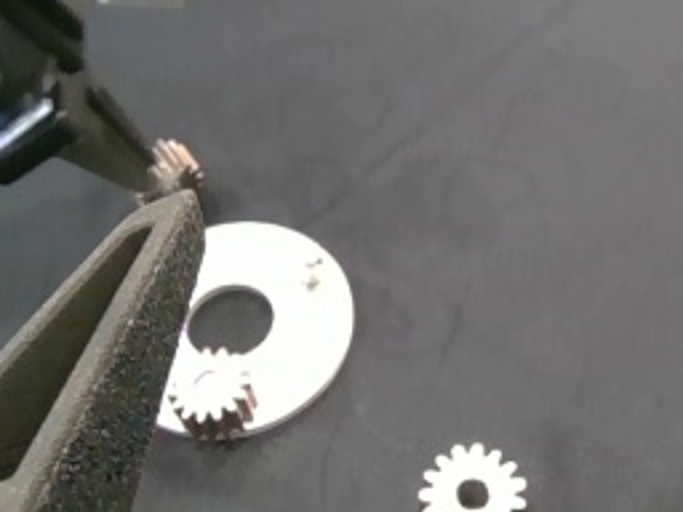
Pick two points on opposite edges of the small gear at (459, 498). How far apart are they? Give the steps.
Real size ~ 5.0 cm
Edges: (420, 498), (524, 498)
Apparent size = 524 - 420 = 104 px
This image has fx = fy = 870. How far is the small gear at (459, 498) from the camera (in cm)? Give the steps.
Distance from the camera = focal length * real size / apparent size = 870 * 5.0 / 104 = 41.8 cm
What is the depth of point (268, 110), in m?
0.598
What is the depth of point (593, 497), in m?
0.439
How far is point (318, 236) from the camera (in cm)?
53.4
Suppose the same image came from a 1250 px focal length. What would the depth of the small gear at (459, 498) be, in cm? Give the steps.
Distance from the camera = focal length * real size / apparent size = 1250 * 5.0 / 104 = 60.1 cm
